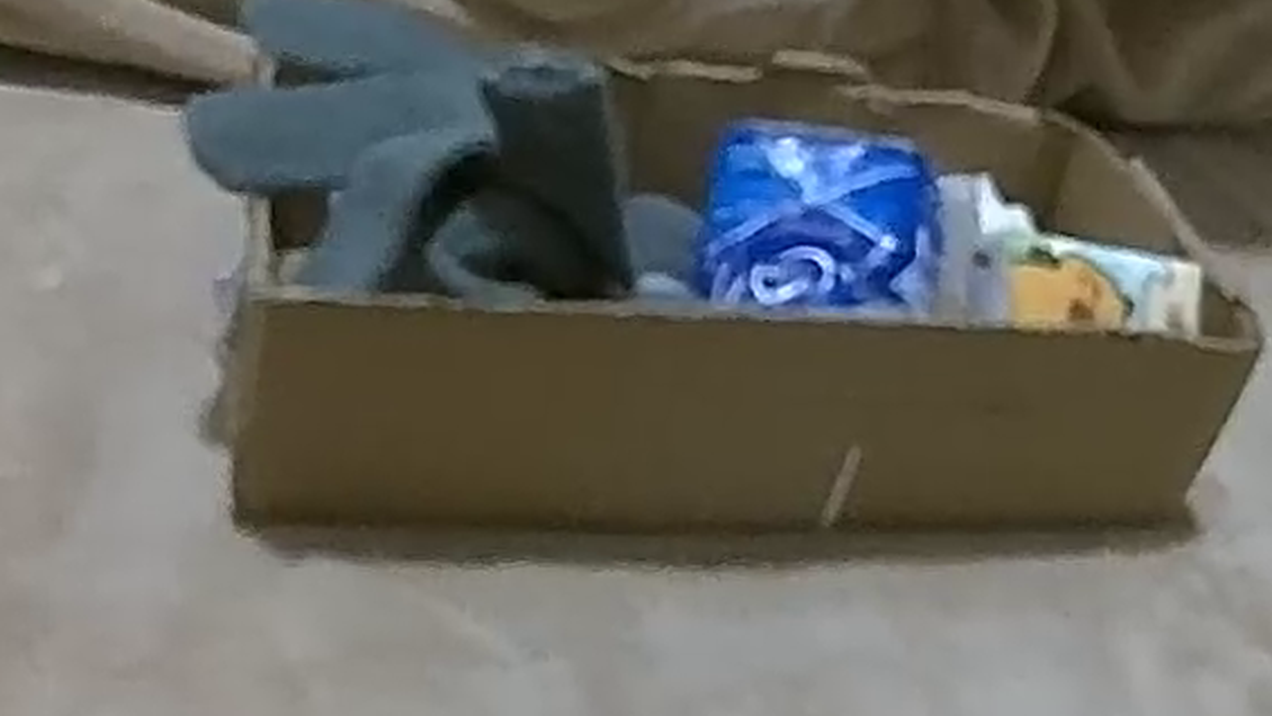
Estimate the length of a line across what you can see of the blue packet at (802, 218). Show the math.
Physical size ≈ 6.1 cm
Opposite edges: (702, 209), (937, 232)
Apparent size = √((937 - 702)² + (232 - 209)²) = 236 px
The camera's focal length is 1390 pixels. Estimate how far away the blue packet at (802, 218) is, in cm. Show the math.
Distance = focal length · physical size / apparent size = 1390 · 6.1 / 236 = 35.9 cm
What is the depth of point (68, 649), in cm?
27.6
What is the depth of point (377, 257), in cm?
29.3
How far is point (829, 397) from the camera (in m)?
0.308
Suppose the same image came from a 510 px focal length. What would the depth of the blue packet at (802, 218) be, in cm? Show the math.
Distance = focal length · physical size / apparent size = 510 · 6.1 / 236 = 13.2 cm
